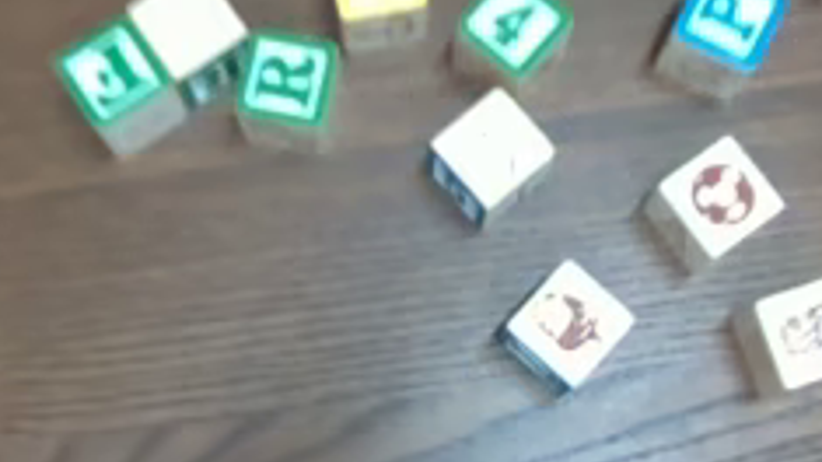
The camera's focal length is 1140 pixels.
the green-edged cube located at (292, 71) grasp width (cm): 3.0
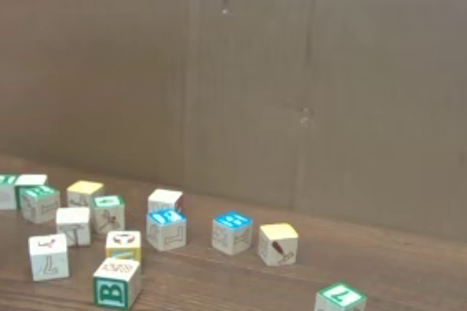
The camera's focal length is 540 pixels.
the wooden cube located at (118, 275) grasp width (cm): 3.7
